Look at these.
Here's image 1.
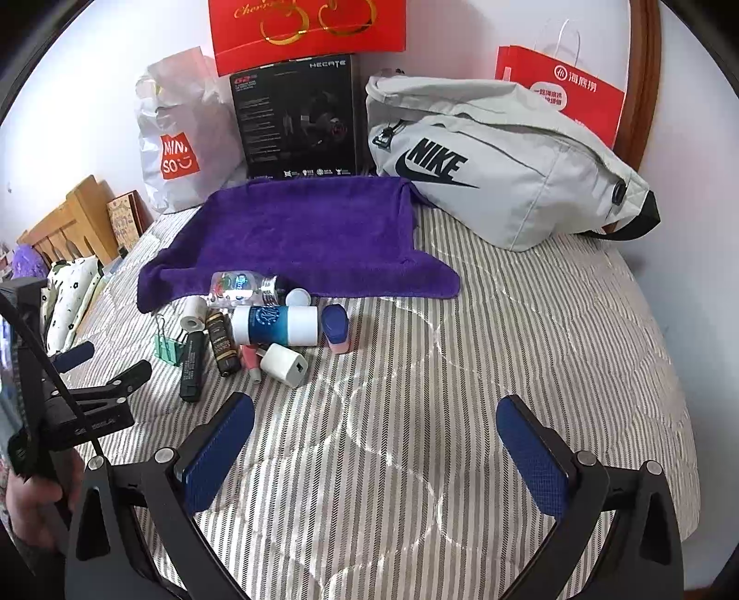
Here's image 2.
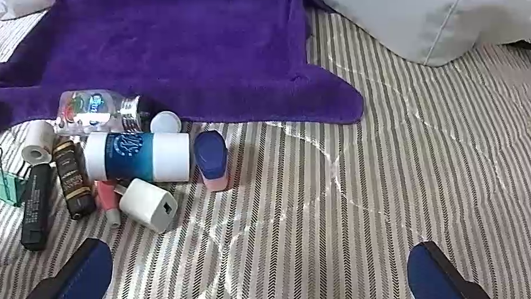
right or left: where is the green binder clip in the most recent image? left
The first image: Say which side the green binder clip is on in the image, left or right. left
